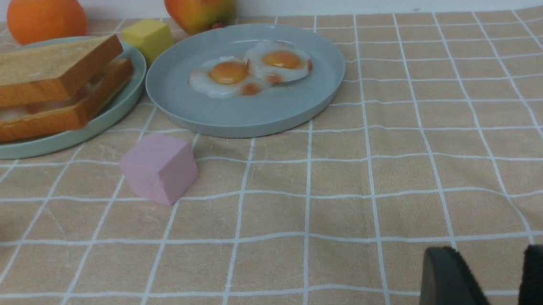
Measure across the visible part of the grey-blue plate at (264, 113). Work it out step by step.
Real size ~ 18.6 cm
Opposite edges: (146, 88), (344, 73)
Apparent size = sqrt((344 - 146)**2 + (88 - 73)**2) = 199 px
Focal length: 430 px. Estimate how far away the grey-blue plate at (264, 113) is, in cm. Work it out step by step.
Distance from the camera = focal length * real size / apparent size = 430 * 18.6 / 199 = 40.2 cm
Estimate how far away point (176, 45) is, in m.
0.45
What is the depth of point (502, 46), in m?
0.47
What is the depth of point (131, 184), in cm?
31.6
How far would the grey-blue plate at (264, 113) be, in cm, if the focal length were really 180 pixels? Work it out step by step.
Distance from the camera = focal length * real size / apparent size = 180 * 18.6 / 199 = 16.8 cm
